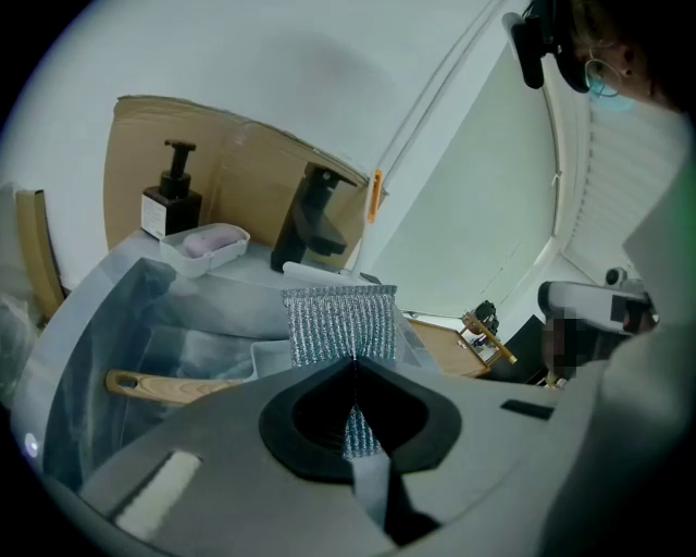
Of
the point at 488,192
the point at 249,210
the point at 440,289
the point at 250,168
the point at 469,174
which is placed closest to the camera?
the point at 250,168

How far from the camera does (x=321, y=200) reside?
8.11 inches

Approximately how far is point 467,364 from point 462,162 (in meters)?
0.874

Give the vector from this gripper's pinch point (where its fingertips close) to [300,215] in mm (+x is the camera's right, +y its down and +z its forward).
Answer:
(-62, -122, 62)

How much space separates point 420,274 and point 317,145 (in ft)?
2.602

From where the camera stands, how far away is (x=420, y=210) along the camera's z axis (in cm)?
59.4

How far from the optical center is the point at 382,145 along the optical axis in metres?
0.290

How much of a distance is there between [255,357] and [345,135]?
430 millimetres

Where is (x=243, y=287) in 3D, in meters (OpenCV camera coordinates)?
(-0.148, 0.014, 0.204)

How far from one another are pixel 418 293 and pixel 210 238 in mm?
1018

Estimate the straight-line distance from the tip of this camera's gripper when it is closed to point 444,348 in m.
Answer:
0.717

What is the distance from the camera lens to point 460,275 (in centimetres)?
105.8

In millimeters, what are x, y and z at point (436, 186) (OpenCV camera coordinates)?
(337, -354, 544)

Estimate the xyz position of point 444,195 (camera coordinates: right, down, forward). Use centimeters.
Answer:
(39.2, -34.3, 58.2)

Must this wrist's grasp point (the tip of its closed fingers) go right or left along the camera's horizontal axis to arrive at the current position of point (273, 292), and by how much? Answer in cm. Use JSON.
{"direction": "left", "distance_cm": 11.9}

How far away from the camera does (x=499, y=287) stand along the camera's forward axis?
70.60 inches

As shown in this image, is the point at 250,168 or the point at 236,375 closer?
the point at 236,375

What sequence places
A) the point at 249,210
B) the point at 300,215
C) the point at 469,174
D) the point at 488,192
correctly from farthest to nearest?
the point at 488,192
the point at 469,174
the point at 249,210
the point at 300,215

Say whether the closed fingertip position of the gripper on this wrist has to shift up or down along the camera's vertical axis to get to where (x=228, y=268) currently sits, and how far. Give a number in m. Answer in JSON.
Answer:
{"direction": "up", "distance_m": 0.067}

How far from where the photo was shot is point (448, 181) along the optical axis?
543 millimetres

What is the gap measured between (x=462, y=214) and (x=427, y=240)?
0.778 ft

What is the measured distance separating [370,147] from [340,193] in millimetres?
121

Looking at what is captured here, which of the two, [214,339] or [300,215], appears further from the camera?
[214,339]

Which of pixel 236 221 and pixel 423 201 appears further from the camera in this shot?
pixel 423 201

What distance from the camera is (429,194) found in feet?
1.832

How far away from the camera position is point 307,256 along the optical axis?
1.142ft

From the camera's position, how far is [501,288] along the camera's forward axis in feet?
6.217
